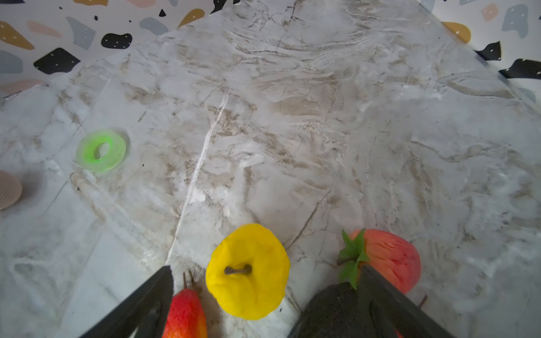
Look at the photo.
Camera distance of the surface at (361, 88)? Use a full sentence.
In camera coordinates, the surface at (361, 88) has a depth of 260 millimeters.

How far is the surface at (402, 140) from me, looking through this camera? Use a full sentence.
The distance from the camera to the surface at (402, 140) is 235 millimeters.

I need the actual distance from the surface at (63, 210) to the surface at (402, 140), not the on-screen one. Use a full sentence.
The surface at (63, 210) and the surface at (402, 140) are 406 millimeters apart.

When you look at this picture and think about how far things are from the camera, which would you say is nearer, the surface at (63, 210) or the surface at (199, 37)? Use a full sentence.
From the camera's viewpoint, the closer of the surface at (63, 210) and the surface at (199, 37) is the surface at (63, 210).

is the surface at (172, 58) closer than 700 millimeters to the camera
yes

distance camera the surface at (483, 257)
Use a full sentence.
The camera is separated from the surface at (483, 257) by 192 millimeters.

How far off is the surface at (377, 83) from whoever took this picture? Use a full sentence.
The surface at (377, 83) lies at roughly 262 millimeters from the camera.

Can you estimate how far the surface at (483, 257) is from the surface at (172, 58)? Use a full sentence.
As the crow flies, the surface at (172, 58) to the surface at (483, 257) is 441 millimeters.

